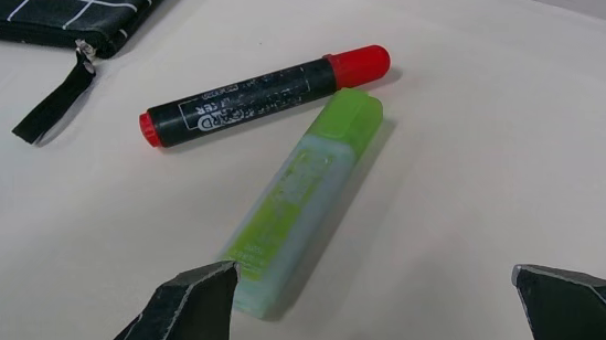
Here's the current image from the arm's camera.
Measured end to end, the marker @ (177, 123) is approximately 0.125 m.
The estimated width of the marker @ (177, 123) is 0.018 m.
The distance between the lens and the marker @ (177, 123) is 0.198 m.
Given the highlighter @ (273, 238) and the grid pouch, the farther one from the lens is the grid pouch.
